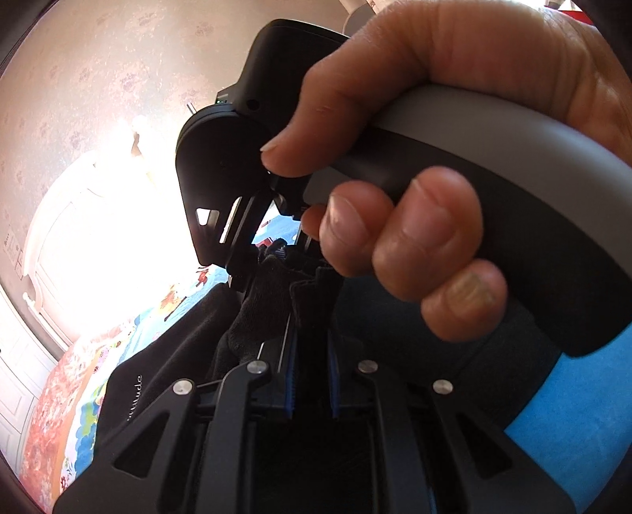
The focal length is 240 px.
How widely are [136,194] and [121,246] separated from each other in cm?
23.6

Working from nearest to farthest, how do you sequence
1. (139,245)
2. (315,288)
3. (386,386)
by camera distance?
(386,386) < (315,288) < (139,245)

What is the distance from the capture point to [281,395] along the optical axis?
0.07m

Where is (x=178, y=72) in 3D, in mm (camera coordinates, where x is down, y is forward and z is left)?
(-652, 561, 474)

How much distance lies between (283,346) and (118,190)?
0.97 meters

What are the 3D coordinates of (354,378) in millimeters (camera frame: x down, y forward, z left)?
(41, 76, -14)

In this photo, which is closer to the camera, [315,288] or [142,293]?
[315,288]

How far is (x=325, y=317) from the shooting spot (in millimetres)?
108

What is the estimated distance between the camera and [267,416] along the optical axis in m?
0.07

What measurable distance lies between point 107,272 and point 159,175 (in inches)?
20.42

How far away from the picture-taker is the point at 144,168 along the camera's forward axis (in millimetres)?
668

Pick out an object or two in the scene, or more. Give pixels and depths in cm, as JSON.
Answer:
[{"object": "black pants", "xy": [312, 301], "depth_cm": 10.6}]

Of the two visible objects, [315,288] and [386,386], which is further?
[315,288]

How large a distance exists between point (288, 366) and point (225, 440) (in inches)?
1.64

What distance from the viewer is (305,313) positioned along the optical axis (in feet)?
0.35

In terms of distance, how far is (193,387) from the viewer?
0.07 meters

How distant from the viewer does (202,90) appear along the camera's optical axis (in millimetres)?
616

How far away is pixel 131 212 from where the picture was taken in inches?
28.34
